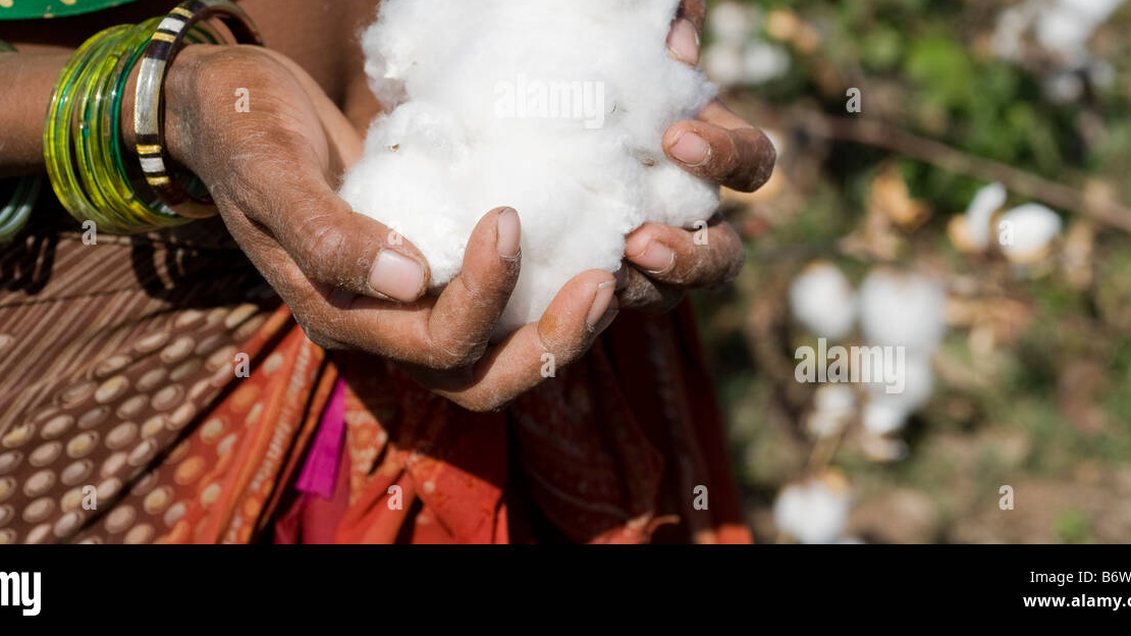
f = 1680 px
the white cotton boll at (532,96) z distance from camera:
51.4 cm.
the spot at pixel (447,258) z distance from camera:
49.2 cm.
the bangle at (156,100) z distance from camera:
50.5 cm.
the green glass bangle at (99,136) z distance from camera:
50.8 cm.
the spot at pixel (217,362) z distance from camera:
58.5 cm.
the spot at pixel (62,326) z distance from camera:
56.2 cm.
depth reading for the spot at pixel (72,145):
51.2 cm.
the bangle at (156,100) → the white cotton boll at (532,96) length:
11.4 cm.
